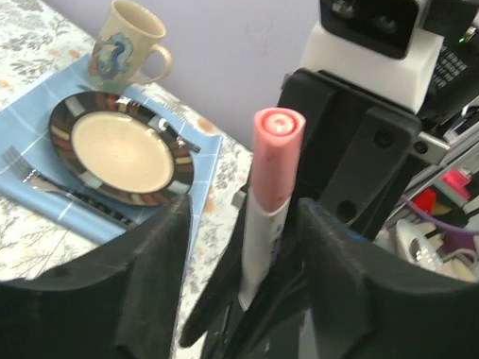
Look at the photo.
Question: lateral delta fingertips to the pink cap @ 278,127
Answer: Around 0.9 centimetres to the right.

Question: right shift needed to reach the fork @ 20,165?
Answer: nope

